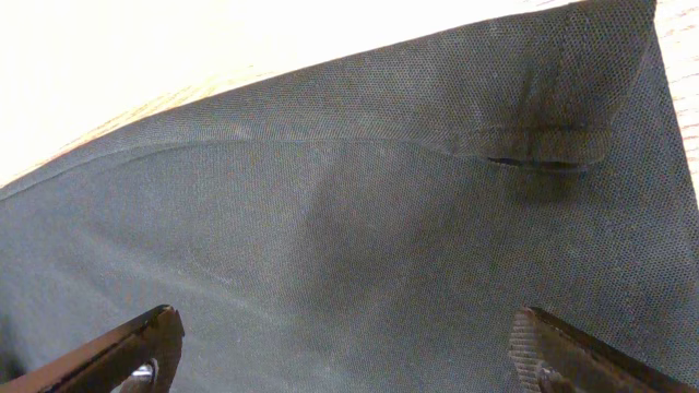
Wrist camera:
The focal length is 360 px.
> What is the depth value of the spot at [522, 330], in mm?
91 mm
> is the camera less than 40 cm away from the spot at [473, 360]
yes
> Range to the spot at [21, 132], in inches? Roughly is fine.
9 in
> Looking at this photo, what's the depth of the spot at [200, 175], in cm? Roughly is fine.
18 cm
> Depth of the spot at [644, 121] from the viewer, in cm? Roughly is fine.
11 cm
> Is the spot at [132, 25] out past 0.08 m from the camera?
yes
